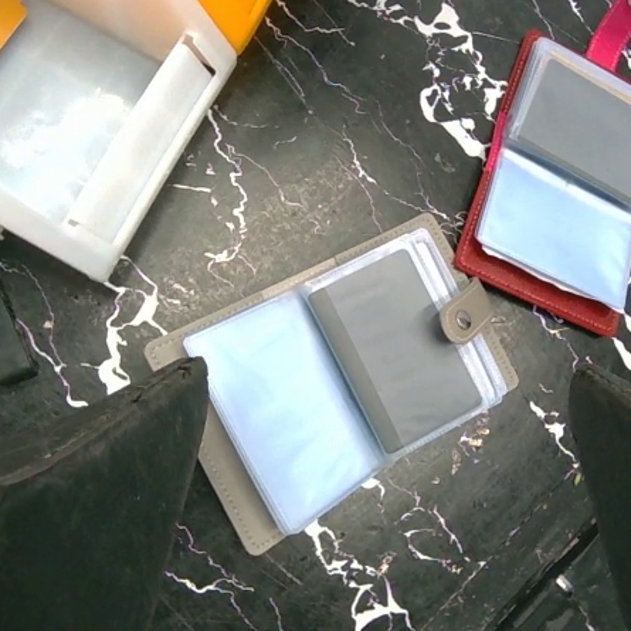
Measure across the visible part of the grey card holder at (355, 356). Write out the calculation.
Real span ~ 10.1 cm
Edges: (292, 277), (387, 466)
Span in the image = sqrt((387 - 292)**2 + (466 - 277)**2) = 212 px
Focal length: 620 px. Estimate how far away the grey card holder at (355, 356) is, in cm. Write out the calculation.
Depth = focal length * real span / span in the image = 620 * 10.1 / 212 = 29.5 cm
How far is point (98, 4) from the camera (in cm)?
27.8
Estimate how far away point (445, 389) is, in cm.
29.6
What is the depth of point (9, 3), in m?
0.276
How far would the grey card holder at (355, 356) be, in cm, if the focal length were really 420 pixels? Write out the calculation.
Depth = focal length * real span / span in the image = 420 * 10.1 / 212 = 20.0 cm
